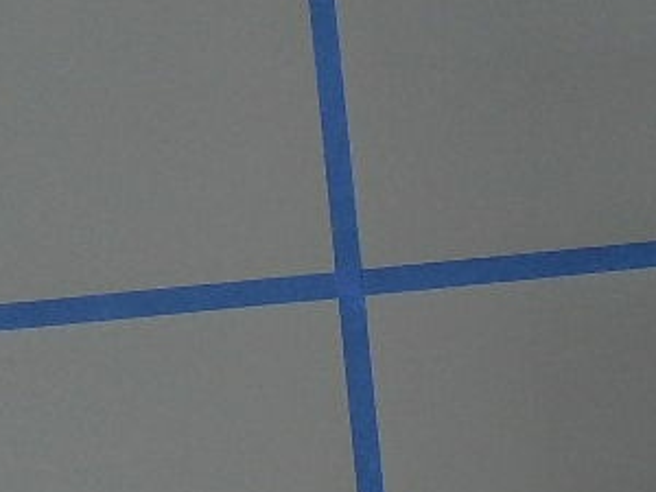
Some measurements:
The estimated depth of the surface at (512, 429) from the camera is 37 centimeters.
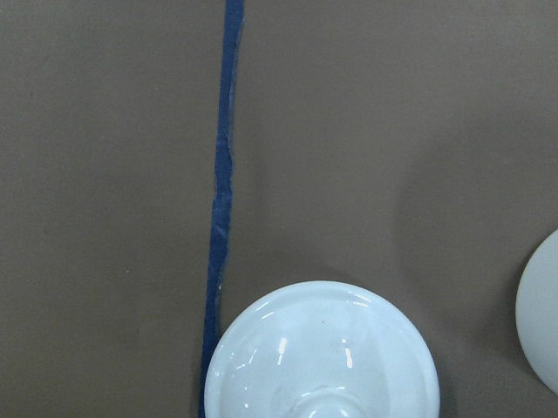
The estimated depth of the surface at (200, 27) from the camera is 20 centimeters.
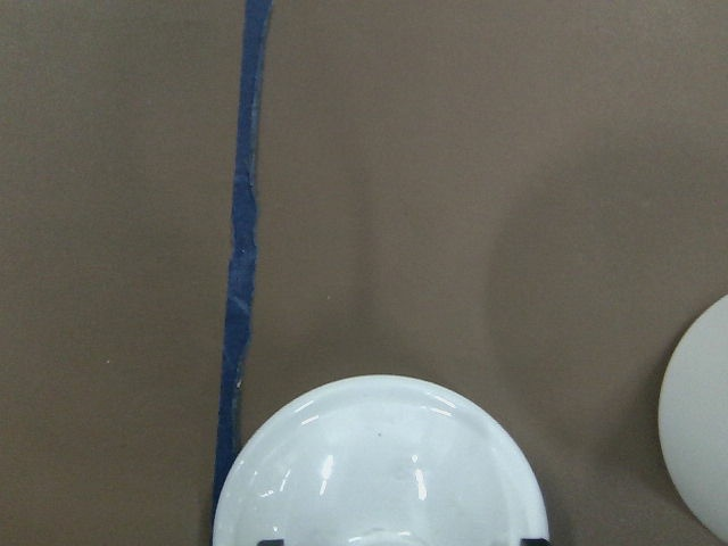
The estimated depth of the surface at (81, 317) from the camera is 19 centimeters.
